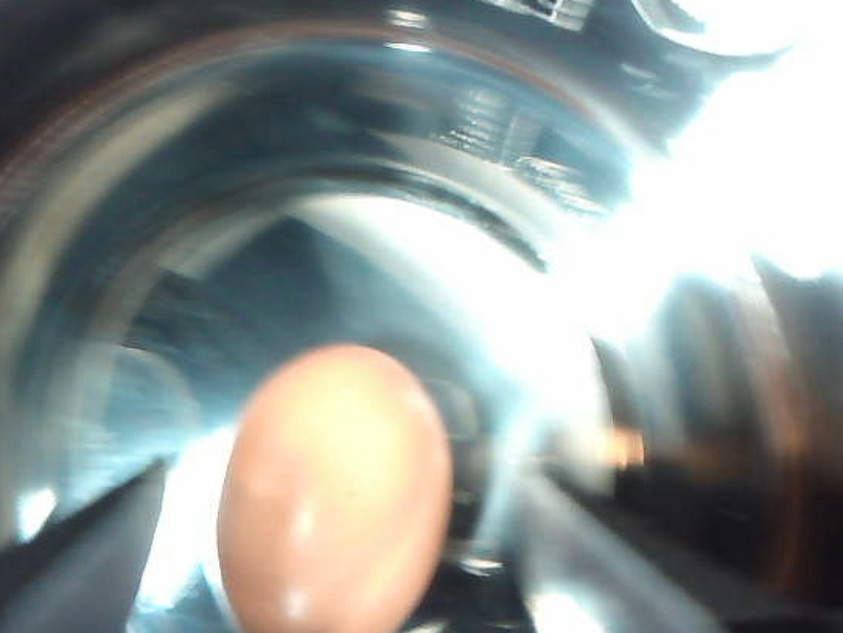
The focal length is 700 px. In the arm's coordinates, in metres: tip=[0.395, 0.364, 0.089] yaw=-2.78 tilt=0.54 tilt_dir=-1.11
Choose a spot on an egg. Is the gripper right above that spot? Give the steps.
Egg: at (335, 504)
Going straight down, the gripper lands at: (357, 470)
Gap right in the image ≈ -0.002 m
Gap up in the image ≈ -0.005 m
Image right, in the arm's axes = (cos(yaw), sin(yaw)) = (cos(-2.78), sin(-2.78)) = (-0.935, -0.354)
Image up, in the arm's axes = (-sin(yaw), cos(yaw)) = (0.354, -0.935)
Move = gap right × image right + gap up × image up = -0.002 × (-0.935, -0.354) + (-0.005) × (0.354, -0.935) = (0.000, 0.005) m
New position = tip + move = (0.395, 0.364) + (0.000, 0.005) = (0.395, 0.369) m
Distance to move = √(0.000² + 0.005²) = 0.005 m
Lined up (within 0.02 m)? 0.005 < 0.02, so yes
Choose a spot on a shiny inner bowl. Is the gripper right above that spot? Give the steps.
Shiny inner bowl: at (128, 276)
Going straight down, the gripper lands at: (357, 470)
Gap right in the image ≈ -0.060 m
Gap up in the image ≈ 0.047 m
Image right, in the arm's axes = (cos(yaw), sin(yaw)) = (cos(-2.78), sin(-2.78)) = (-0.935, -0.354)
Image up, in the arm's axes = (-sin(yaw), cos(yaw)) = (0.354, -0.935)
Move = gap right × image right + gap up × image up = -0.060 × (-0.935, -0.354) + 0.047 × (0.354, -0.935) = (0.073, -0.023) m
New position = tip + move = (0.395, 0.364) + (0.073, -0.023) = (0.468, 0.341) m
Distance to move = √(0.073² + (-0.023)²) = 0.077 m
Lined up (within 0.02 m)? 0.077 ≥ 0.02, so no
